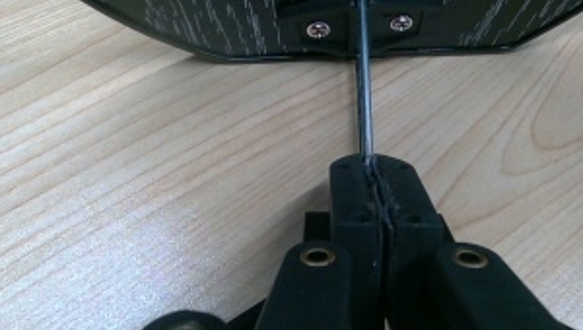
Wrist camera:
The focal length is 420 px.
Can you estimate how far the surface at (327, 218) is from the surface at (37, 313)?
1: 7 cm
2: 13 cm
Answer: 1
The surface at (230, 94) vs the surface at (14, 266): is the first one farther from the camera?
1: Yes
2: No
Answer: 1
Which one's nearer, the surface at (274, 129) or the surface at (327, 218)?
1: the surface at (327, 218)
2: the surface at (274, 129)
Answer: 1
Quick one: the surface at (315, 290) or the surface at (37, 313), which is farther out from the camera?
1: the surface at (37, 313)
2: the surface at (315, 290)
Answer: 1
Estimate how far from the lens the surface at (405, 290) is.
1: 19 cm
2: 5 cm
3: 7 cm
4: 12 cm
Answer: 3
